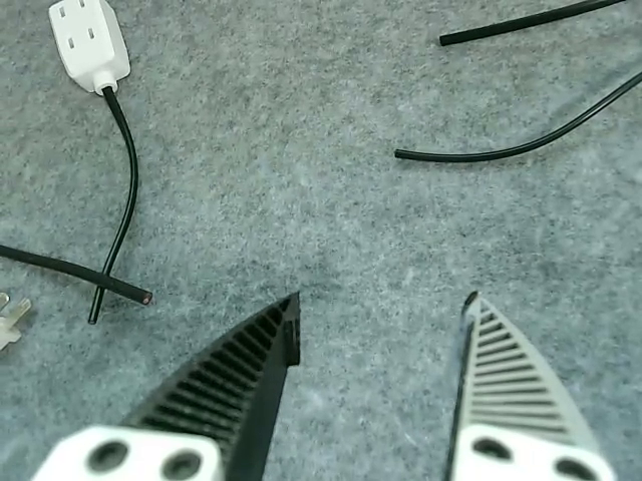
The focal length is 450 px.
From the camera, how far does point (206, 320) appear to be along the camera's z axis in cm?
19.4

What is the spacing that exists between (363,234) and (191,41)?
5.63 inches

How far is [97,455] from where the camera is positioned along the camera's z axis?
0.072m

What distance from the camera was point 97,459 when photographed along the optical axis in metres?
0.071

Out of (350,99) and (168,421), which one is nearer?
(168,421)

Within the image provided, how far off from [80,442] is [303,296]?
0.120m

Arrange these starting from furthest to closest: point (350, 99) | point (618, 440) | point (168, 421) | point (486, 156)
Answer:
point (350, 99)
point (486, 156)
point (618, 440)
point (168, 421)

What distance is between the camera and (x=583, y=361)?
0.163 metres

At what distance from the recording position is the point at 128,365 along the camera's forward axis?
0.640ft

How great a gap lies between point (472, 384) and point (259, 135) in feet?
0.520

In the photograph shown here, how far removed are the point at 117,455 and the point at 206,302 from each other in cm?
12.5

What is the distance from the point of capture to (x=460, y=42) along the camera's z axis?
0.209 metres

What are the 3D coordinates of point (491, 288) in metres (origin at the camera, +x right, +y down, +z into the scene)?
(0.066, 0.018, 0.176)

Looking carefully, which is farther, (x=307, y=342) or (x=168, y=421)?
(x=307, y=342)

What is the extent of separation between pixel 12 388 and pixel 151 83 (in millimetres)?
160

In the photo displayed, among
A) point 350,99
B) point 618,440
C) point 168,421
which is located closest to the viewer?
point 168,421

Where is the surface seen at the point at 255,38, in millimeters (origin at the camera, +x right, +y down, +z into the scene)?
(-33, -104, 233)

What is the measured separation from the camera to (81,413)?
19.3cm

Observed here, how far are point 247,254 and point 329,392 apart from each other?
6.8cm

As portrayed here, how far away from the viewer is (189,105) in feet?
0.750

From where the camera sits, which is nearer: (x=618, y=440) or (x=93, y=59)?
(x=618, y=440)

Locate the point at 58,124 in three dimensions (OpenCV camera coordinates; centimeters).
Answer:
(-13.9, -6.2, 24.2)

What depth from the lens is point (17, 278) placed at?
21.9cm
